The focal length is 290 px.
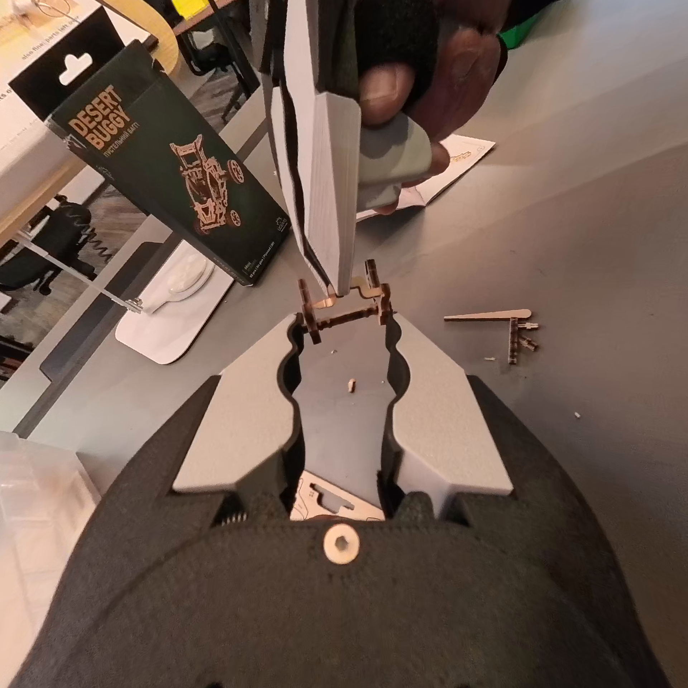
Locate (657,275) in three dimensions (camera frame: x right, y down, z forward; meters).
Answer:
(0.184, -0.040, 0.170)

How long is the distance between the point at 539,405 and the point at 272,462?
159 millimetres

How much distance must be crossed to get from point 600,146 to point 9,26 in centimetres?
48.0

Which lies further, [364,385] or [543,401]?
[364,385]

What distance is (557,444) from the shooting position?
0.152 meters

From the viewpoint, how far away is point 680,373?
14.5cm

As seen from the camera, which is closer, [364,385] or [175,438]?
[175,438]

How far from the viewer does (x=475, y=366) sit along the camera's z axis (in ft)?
0.614

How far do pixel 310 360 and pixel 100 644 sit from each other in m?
0.205

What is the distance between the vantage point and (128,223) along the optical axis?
2.700 meters

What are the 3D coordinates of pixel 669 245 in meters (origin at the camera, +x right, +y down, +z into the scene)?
(0.197, -0.060, 0.175)

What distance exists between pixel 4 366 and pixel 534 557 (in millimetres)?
2434

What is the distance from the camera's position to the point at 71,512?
0.221 meters

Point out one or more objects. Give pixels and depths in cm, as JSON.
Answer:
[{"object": "paper leaflet", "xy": [458, 160], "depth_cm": 28.2}, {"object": "small wooden axle assembly", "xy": [345, 318], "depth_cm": 13.0}, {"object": "dark green kit box", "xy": [179, 175], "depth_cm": 25.1}, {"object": "grey table", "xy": [558, 260], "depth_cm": 19.8}, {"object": "white stand", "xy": [167, 316], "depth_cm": 35.5}]

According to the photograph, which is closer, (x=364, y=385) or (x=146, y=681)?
(x=146, y=681)

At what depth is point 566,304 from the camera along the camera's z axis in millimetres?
183

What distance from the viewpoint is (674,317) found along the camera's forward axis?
0.157 metres

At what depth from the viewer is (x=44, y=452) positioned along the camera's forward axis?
0.272 meters
